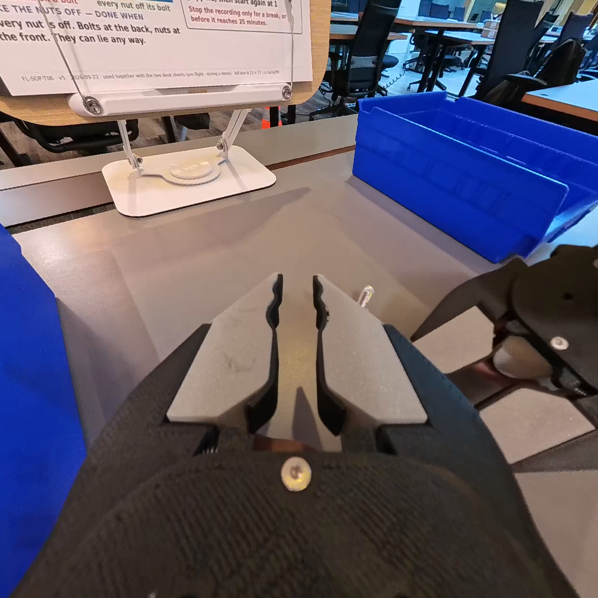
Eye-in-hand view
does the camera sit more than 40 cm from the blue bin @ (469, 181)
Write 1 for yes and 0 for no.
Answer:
0
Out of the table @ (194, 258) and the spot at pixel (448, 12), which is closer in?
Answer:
The table @ (194, 258).
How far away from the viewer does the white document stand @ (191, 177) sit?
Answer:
Roughly 36.6 cm.
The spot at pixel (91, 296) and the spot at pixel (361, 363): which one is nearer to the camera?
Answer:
The spot at pixel (361, 363).
